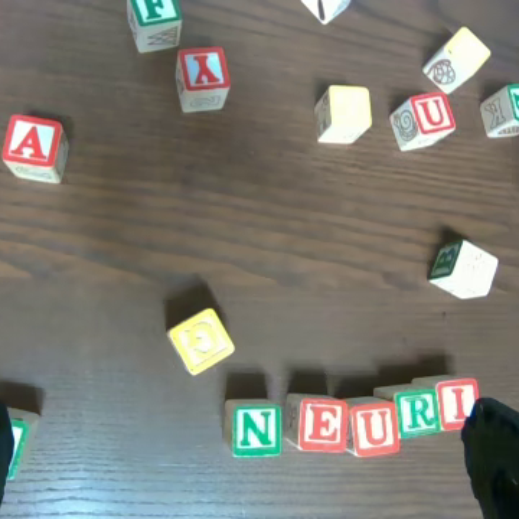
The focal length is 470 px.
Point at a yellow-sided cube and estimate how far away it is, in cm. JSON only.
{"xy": [199, 339], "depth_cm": 27.9}
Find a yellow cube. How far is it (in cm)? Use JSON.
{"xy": [463, 55], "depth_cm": 34.8}
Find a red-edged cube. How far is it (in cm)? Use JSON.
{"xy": [36, 150], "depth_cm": 27.7}
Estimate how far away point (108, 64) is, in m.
0.33
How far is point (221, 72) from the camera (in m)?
0.31
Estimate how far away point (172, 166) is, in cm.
32.3
